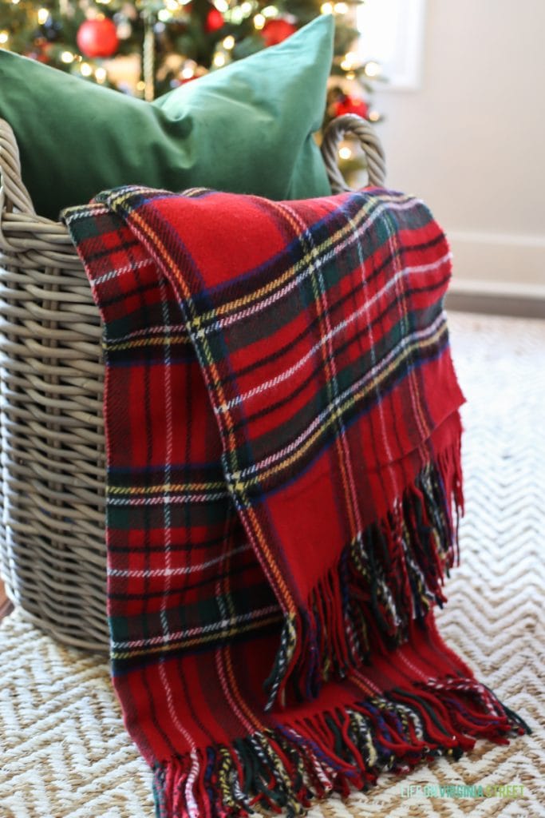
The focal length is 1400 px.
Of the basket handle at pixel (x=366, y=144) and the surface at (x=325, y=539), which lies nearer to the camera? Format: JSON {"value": "surface at (x=325, y=539)"}
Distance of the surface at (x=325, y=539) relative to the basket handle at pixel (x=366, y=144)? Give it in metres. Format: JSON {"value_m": 0.57}
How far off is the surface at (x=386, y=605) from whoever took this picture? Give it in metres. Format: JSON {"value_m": 1.65}
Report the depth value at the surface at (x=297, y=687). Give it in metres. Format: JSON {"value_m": 1.60}
